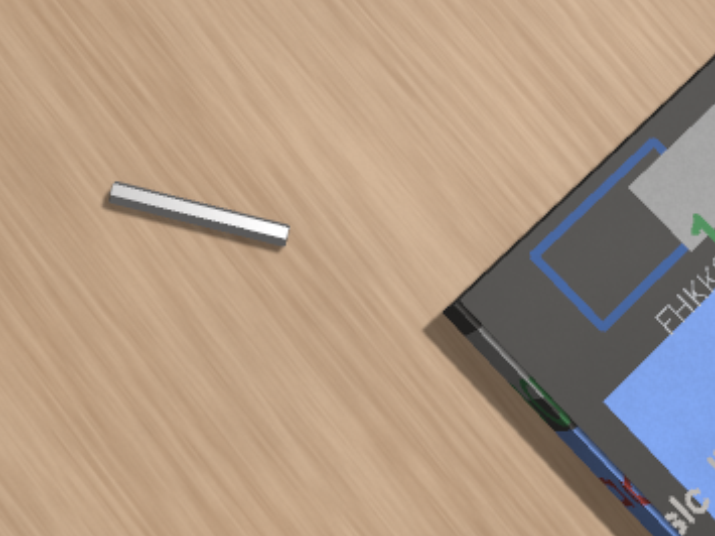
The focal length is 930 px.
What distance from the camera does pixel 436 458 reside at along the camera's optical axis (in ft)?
0.58

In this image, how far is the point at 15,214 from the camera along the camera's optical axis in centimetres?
17.3

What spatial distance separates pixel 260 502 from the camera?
0.17 m

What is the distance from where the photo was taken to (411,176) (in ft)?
0.62

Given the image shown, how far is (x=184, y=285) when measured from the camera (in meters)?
0.18

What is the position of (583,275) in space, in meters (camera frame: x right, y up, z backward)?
(0.042, -0.001, -0.179)

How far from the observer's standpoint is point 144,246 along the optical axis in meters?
0.18

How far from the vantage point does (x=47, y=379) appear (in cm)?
16.8

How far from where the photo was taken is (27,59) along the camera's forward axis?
7.06 inches

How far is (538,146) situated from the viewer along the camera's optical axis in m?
0.19
